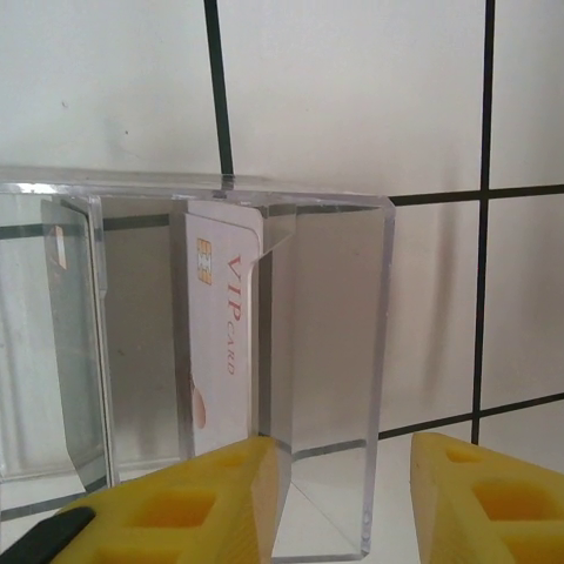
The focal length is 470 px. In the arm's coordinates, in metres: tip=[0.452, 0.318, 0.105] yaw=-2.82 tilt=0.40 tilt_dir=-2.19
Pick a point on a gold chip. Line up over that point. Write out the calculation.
Gold chip: pixel (205, 261)
Going straight down, the gripper lands at: (264, 330)
Offset right in the picture ≈ -0.021 m
Offset up in the picture ≈ 0.034 m
Picture right, in the arm's axes = (cos(yaw), sin(yaw)) = (cos(-2.82), sin(-2.82)) = (-0.949, -0.316)
Picture up, in the arm's axes = (-sin(yaw), cos(yaw)) = (0.316, -0.949)
Move = offset right × picture right + offset up × picture up = -0.021 × (-0.949, -0.316) + 0.034 × (0.316, -0.949) = (0.031, -0.026) m
Goal = tip + move = (0.452, 0.318) + (0.031, -0.026) = (0.483, 0.292) m
Distance to move = √(0.031² + (-0.026)²) = 0.040 m
Lined up before moving (within 0.02 m)? 0.040 ≥ 0.02, so no
